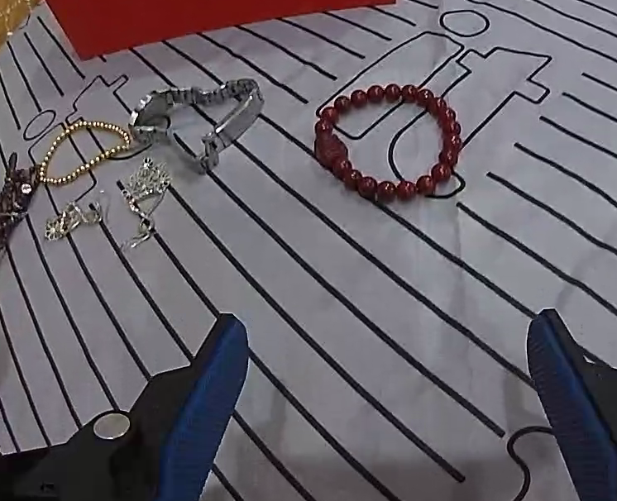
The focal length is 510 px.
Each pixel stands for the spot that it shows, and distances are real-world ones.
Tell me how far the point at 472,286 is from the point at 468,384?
3.5 centimetres

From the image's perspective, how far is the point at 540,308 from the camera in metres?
0.157

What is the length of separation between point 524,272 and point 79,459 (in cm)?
14.7

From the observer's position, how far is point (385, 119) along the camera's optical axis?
21.8 centimetres

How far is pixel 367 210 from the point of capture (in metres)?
0.197

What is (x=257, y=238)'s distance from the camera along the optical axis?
0.673ft

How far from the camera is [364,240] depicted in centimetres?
19.1

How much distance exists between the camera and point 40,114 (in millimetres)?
301

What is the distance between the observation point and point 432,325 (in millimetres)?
166

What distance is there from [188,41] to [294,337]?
0.683ft

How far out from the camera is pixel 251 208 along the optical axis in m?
0.214

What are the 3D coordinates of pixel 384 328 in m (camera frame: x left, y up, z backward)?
(-0.025, -0.027, -0.171)

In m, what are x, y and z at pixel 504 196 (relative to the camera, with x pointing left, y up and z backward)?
(-0.073, 0.020, -0.182)

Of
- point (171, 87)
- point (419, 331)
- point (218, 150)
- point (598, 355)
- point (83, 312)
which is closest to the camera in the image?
point (598, 355)

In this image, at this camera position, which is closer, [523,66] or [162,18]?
[523,66]

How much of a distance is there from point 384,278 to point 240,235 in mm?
63
